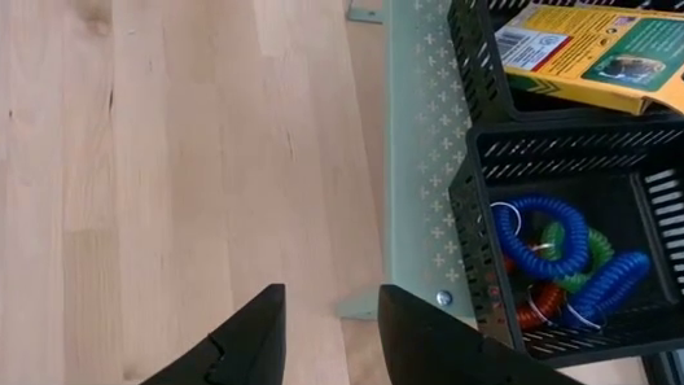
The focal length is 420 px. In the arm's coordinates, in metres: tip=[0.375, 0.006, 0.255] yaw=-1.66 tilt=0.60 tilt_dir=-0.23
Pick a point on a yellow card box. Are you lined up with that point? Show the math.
Yellow card box: at (610, 52)
Going straight down, the gripper lands at: (279, 325)
Gap right in the image ≈ 0.160 m
Gap up in the image ≈ 0.137 m
Image right, in the arm's axes = (cos(yaw), sin(yaw)) = (cos(-1.66), sin(-1.66)) = (-0.089, -0.996)
Image up, in the arm's axes = (-sin(yaw), cos(yaw)) = (0.996, -0.089)
Move = gap right × image right + gap up × image up = 0.160 × (-0.089, -0.996) + 0.137 × (0.996, -0.089) = (0.122, -0.172) m
New position = tip + move = (0.375, 0.006) + (0.122, -0.172) = (0.497, -0.166) m
Length of the move = √(0.122² + (-0.172)²) = 0.211 m
Lined up (within 0.02 m)? 0.211 ≥ 0.02, so no
